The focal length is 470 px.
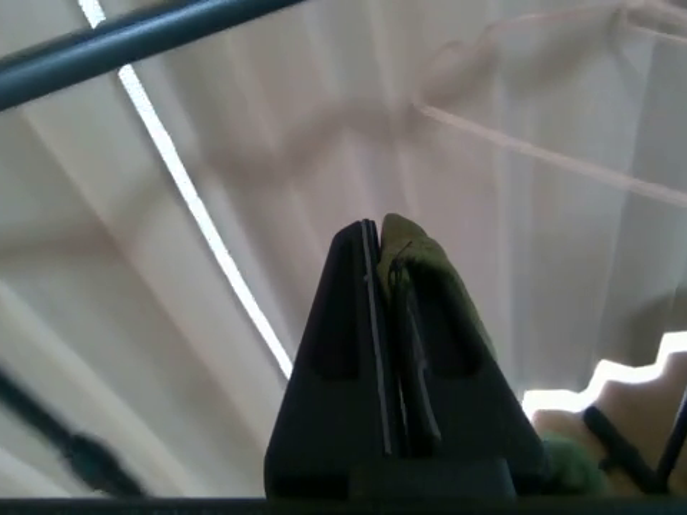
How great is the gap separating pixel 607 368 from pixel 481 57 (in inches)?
35.09

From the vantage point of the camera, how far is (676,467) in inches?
36.81

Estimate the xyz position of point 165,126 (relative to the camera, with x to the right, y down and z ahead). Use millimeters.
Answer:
(-176, -129, 453)

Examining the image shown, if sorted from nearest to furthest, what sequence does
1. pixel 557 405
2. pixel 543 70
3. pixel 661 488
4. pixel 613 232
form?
1. pixel 543 70
2. pixel 613 232
3. pixel 661 488
4. pixel 557 405

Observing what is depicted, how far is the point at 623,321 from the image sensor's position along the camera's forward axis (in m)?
0.993

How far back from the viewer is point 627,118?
658mm

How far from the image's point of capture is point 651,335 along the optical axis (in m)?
1.058

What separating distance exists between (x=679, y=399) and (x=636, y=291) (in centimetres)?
34.9

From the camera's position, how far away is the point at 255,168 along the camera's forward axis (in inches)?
21.02

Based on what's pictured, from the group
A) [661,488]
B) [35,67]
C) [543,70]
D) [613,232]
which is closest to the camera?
[35,67]

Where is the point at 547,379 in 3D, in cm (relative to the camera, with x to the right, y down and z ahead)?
(46.5, 27.9, 106.5)

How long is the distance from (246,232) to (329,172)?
122 millimetres

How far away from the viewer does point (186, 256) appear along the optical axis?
0.565m

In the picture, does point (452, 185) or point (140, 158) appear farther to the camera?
point (452, 185)

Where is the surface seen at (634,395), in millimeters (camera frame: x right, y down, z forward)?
(690, 328, 1102)

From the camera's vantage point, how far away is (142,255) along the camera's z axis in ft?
1.884

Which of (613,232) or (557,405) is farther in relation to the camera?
(557,405)

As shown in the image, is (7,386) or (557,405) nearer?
(7,386)

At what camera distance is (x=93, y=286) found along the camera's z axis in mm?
562

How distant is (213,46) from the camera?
44.9 cm

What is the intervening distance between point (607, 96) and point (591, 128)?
0.148 feet

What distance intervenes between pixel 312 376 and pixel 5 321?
0.585 meters

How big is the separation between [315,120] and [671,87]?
51.7cm
